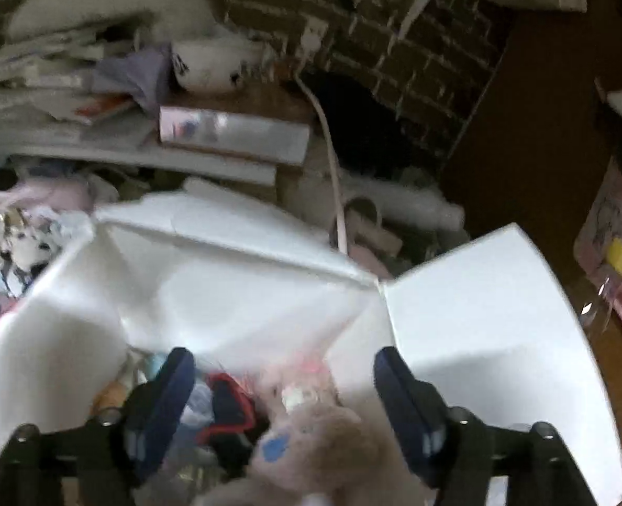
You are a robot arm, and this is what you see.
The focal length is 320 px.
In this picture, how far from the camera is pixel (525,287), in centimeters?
~10 centimeters.
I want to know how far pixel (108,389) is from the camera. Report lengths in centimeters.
~16 centimeters.
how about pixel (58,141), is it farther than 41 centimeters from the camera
No.
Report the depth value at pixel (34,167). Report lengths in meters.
~0.28 meters.
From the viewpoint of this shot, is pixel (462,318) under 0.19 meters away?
Yes.
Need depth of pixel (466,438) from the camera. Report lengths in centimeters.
~6 centimeters.
